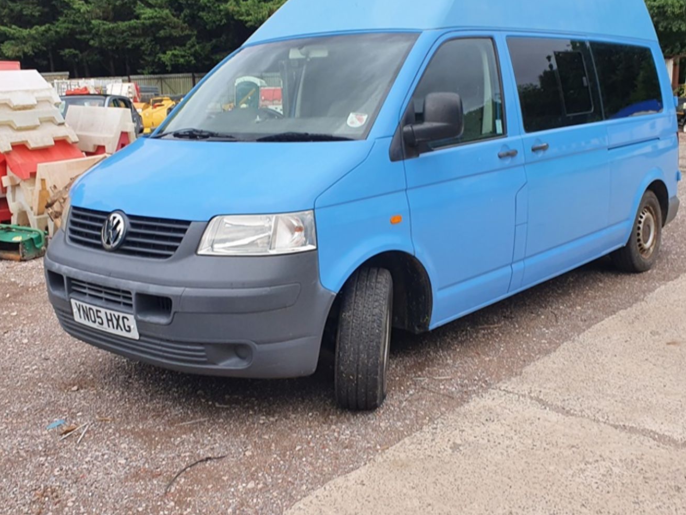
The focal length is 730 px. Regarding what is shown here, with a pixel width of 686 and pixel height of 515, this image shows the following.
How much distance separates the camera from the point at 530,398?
389 centimetres

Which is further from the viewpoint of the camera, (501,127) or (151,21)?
(151,21)

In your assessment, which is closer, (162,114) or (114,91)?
(162,114)

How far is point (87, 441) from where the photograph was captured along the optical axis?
3555 millimetres

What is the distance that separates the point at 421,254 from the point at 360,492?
1.32 meters

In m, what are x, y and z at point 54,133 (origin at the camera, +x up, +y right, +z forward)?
(1.36, -3.17, 8.05)

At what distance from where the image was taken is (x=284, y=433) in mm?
3594

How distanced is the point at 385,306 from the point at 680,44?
28432mm

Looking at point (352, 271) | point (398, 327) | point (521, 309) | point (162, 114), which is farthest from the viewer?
point (162, 114)

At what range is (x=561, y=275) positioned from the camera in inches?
246

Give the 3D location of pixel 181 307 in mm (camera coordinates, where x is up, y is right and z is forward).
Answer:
(-219, -721, 3311)

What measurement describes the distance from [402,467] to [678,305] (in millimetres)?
3139

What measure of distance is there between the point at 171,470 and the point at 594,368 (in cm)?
243

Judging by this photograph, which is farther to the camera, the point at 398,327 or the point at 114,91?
the point at 114,91

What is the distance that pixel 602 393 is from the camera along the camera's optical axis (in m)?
3.93

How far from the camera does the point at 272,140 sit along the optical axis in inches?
152

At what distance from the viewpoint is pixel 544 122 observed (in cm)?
476

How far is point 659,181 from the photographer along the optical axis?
20.9 ft

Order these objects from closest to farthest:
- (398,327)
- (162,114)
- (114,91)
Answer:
(398,327) < (162,114) < (114,91)

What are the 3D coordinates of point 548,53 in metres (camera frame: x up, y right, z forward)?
(1.39, 1.40, 4.88)

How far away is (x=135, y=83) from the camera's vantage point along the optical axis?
2905cm

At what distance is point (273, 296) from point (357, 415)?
86 cm

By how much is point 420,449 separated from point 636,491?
0.92m
